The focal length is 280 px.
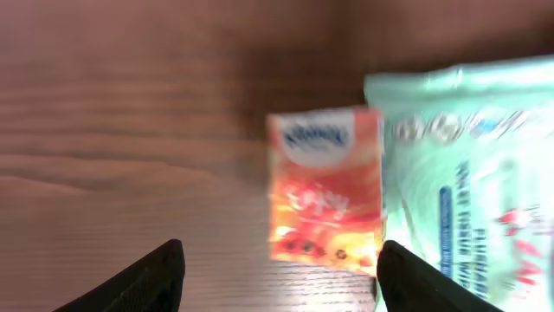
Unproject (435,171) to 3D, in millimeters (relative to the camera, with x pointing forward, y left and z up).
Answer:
(123, -69, -7)

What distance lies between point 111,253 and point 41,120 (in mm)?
96

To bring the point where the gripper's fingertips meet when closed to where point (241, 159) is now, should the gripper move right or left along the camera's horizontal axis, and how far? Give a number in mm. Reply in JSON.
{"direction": "left", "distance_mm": 21}

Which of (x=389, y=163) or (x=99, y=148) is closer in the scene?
(x=389, y=163)

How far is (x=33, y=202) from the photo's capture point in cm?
18.2

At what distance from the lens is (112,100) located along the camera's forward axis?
171 mm

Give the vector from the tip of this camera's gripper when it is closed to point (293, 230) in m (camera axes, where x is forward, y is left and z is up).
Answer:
(0.041, -0.008, -0.003)

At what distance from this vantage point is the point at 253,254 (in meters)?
0.168

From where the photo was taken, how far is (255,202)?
0.544ft

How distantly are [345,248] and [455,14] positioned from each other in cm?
13.4

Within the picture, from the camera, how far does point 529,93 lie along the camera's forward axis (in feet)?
0.377

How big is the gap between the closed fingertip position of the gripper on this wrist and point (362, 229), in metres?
0.048

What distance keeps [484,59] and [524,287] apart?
0.110 m

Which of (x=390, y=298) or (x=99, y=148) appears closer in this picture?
(x=390, y=298)

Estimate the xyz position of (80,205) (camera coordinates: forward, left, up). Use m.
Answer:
(0.178, 0.127, -0.032)

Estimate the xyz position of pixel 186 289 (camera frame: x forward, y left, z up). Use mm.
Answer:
(175, 58, -83)

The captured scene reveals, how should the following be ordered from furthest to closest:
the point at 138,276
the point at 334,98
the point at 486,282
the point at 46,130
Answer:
1. the point at 46,130
2. the point at 334,98
3. the point at 486,282
4. the point at 138,276

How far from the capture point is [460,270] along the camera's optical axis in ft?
0.388

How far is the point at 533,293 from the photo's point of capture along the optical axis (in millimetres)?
108

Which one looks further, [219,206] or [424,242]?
[219,206]

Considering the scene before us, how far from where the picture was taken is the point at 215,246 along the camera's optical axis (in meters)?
0.171

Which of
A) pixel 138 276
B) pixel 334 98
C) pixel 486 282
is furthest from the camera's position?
pixel 334 98

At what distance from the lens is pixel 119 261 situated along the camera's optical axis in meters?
0.178

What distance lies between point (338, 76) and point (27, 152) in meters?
0.201

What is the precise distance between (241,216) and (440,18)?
6.09 inches

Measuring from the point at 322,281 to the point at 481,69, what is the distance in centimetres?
13.8

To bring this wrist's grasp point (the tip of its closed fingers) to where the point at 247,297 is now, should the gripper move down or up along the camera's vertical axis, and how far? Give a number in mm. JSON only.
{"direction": "down", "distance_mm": 53}
